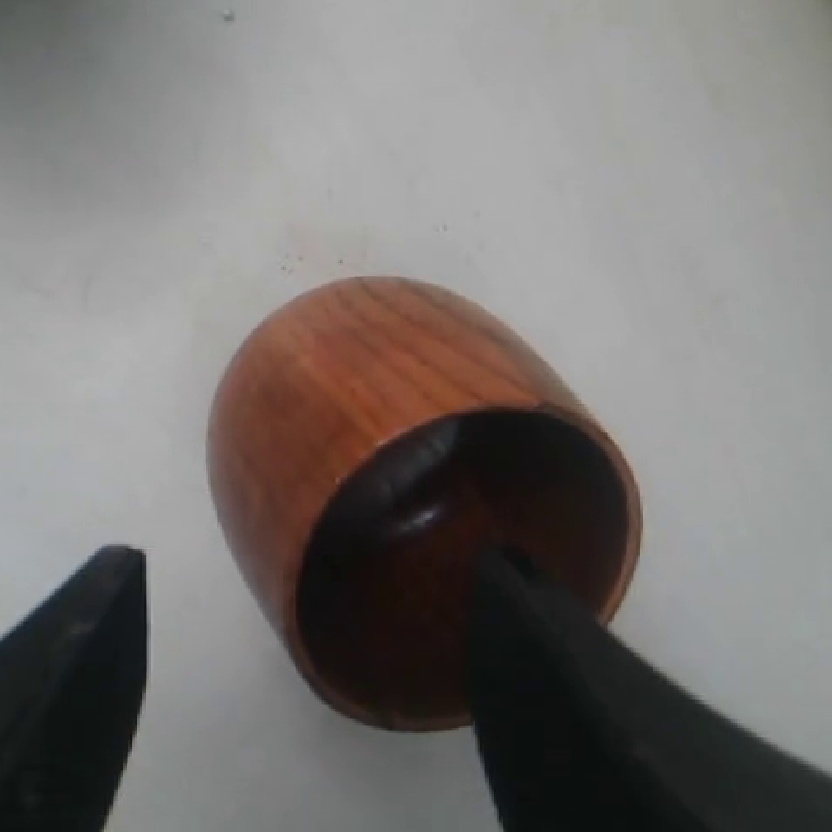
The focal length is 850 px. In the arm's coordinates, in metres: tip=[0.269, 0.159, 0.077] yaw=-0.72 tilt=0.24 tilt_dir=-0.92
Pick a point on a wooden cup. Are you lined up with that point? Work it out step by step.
Wooden cup: pixel (392, 434)
Spot straight below the gripper: (274, 503)
Gap right in the image: about 0.017 m
Gap up in the image: about 0.017 m
Image right, in the arm's axes = (cos(yaw), sin(yaw)) = (cos(-0.72), sin(-0.72)) = (0.752, -0.659)
Image up, in the arm's axes = (-sin(yaw), cos(yaw)) = (0.659, 0.752)
Move = gap right * image right + gap up * image up = 0.017 * (0.752, -0.659) + 0.017 * (0.659, 0.752) = (0.024, 0.002) m
Target = tip + move = (0.269, 0.159) + (0.024, 0.002) = (0.293, 0.161) m
Distance to move = sqrt(0.024^2 + 0.002^2) = 0.024 m
Lined up (within 0.02 m)? 0.024 >= 0.02, so no
